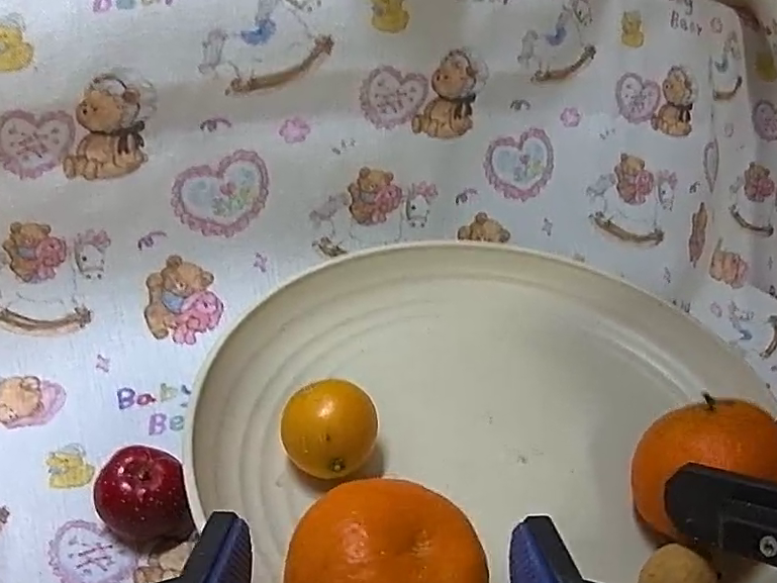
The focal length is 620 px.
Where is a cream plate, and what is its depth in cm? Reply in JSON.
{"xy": [479, 320], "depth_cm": 23.6}
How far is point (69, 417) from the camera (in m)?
0.195
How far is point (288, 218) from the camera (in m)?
0.233
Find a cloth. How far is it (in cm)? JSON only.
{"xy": [277, 149], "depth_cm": 21.5}
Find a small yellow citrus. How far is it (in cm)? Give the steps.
Location: (330, 428)
Opposite edges: (282, 444), (377, 416)
Size in the image = √((377 - 282)² + (444 - 416)²) = 99 px
True size ≈ 2.8 cm
Depth = focal length × true size / size in the image = 620 × 2.8 / 99 = 17.5 cm
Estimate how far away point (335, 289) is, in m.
0.226
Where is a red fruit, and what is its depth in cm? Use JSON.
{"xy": [140, 497], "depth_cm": 15.5}
